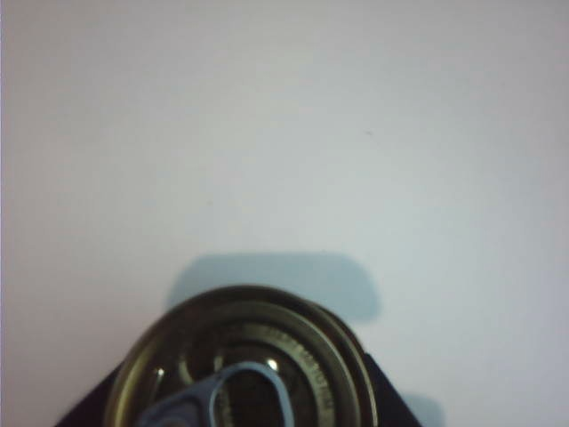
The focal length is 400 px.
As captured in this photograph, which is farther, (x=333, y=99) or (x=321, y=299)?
(x=333, y=99)

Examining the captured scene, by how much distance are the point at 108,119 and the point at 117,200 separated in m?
0.050

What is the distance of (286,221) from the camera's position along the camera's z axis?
0.186 metres

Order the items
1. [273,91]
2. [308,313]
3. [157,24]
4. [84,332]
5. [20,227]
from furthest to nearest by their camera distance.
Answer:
1. [157,24]
2. [273,91]
3. [20,227]
4. [84,332]
5. [308,313]

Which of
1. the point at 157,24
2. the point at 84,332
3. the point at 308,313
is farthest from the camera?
the point at 157,24

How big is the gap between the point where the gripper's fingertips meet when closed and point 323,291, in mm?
79

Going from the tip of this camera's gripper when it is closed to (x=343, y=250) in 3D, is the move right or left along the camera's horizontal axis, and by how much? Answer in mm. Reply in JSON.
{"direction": "right", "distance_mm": 33}

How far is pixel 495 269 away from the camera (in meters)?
0.173

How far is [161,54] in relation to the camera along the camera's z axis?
23.4cm

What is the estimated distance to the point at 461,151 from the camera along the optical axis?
199 mm

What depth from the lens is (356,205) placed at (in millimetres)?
188

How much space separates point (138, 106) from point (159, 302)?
4.28 inches

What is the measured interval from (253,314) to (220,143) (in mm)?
133

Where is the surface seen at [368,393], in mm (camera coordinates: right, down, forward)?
(17, 38, 86)

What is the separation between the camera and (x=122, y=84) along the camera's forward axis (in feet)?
0.738

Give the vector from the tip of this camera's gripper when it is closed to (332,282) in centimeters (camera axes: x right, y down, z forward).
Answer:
(2.7, -0.7, 7.7)

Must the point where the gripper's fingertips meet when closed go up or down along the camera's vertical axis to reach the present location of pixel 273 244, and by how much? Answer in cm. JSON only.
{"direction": "up", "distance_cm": 2.3}

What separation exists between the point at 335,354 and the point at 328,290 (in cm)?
8.7

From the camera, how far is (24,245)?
18.4 cm

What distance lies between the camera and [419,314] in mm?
166

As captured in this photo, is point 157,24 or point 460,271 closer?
point 460,271

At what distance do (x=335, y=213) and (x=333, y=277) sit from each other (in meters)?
0.031

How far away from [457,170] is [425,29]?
0.096m

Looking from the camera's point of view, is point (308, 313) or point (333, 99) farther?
point (333, 99)

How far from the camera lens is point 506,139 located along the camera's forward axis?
202 mm

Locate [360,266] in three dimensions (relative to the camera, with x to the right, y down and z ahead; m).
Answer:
(0.031, 0.024, 0.176)

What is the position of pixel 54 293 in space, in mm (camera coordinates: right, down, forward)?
(-101, 35, 174)
